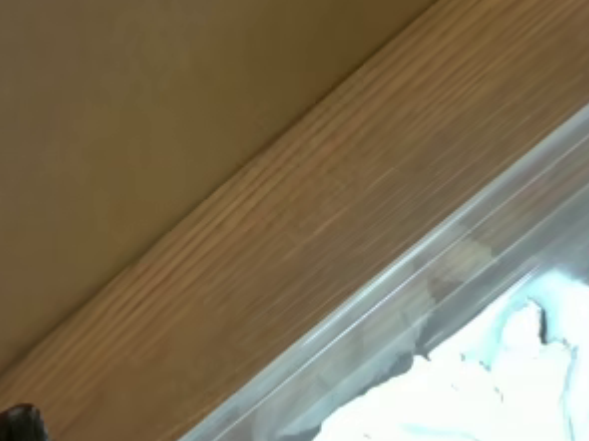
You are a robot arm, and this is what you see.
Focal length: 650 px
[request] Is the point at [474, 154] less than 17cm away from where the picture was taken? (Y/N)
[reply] N.
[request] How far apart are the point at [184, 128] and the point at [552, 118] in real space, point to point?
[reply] 23.3cm.
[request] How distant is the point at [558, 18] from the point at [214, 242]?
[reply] 27.9cm.
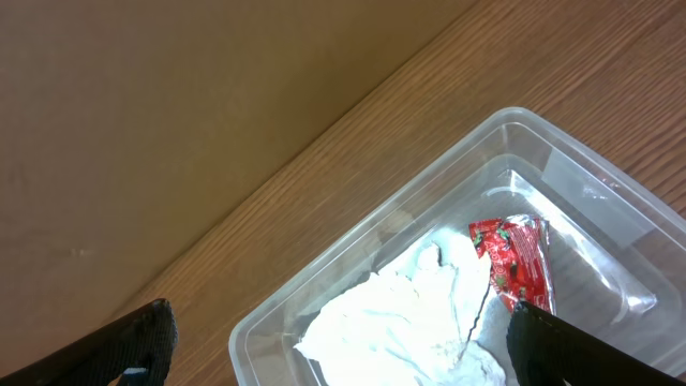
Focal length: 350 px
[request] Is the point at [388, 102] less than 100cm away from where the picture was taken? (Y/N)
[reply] Y.
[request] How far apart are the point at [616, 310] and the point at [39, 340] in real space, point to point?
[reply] 68.7cm.
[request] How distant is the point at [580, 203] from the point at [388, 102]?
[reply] 24.4cm.
